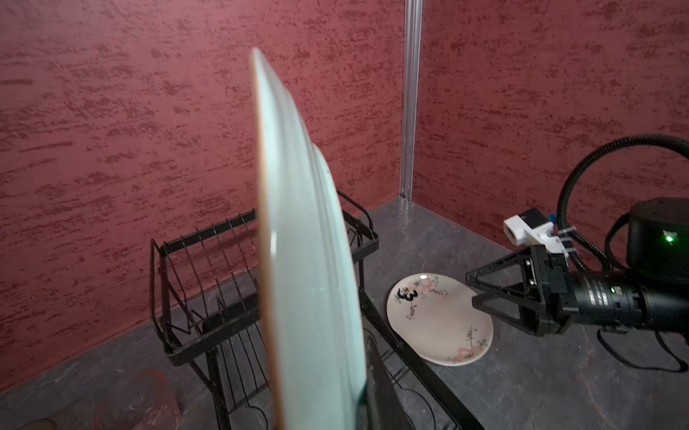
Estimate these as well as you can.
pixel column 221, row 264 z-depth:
650 millimetres.
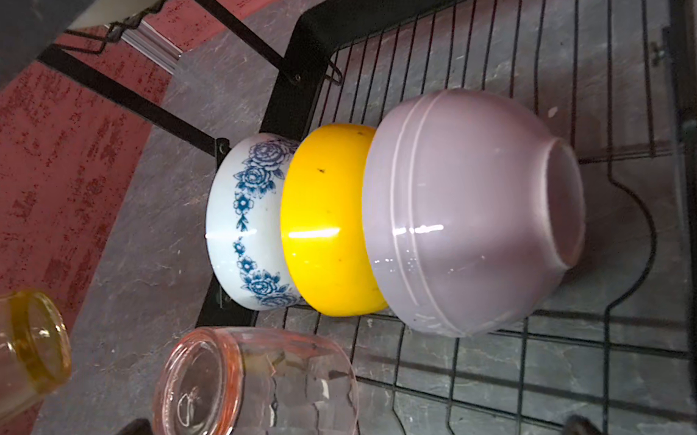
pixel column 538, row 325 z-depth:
227 millimetres.
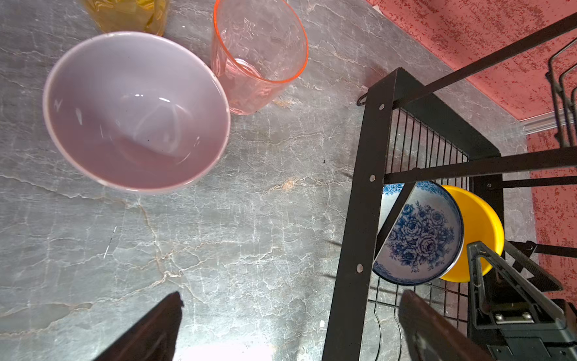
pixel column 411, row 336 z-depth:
86 millimetres.
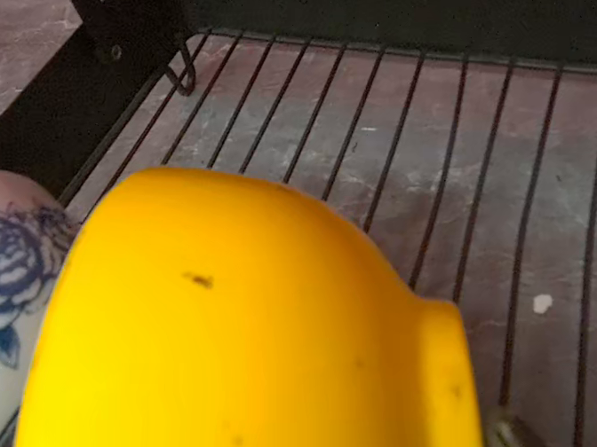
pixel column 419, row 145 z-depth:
261 millimetres.
